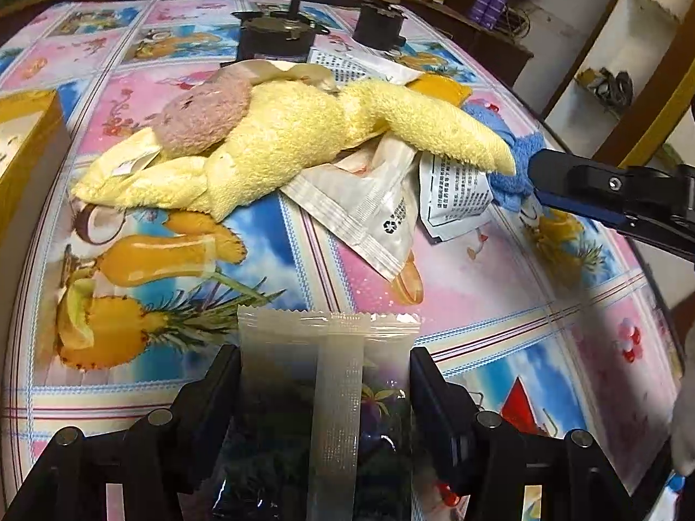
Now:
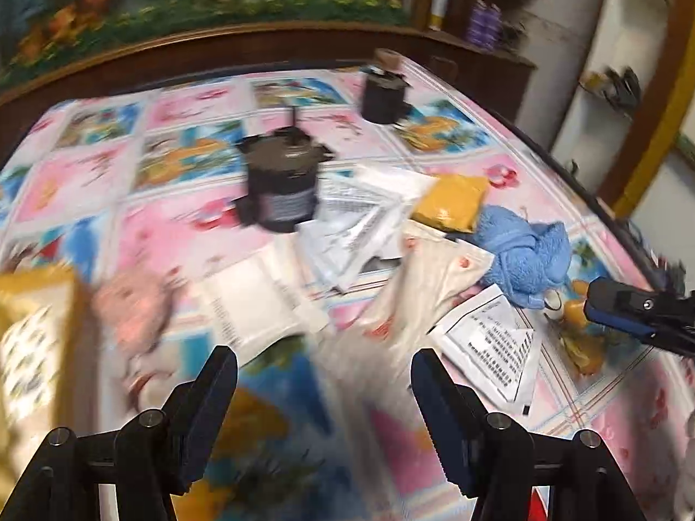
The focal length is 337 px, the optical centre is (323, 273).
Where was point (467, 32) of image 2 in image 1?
[469, 9]
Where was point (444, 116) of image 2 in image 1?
[434, 54]
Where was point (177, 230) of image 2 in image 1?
[160, 89]
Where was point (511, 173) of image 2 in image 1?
[494, 107]
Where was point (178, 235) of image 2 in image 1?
[160, 93]
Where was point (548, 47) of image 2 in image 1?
[548, 39]
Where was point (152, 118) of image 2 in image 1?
[150, 17]
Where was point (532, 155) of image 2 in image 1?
[516, 101]
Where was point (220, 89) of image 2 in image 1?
[220, 3]
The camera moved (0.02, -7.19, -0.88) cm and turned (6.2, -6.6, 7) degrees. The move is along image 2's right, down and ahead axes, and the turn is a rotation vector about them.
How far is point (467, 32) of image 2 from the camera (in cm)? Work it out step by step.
In image 1: (469, 9)
Lens distortion: too large to triangulate
Depth by eye ≈ 110.9 cm
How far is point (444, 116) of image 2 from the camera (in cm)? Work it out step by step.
In image 1: (434, 54)
Lens distortion: too large to triangulate
Depth by eye ≈ 40.9 cm
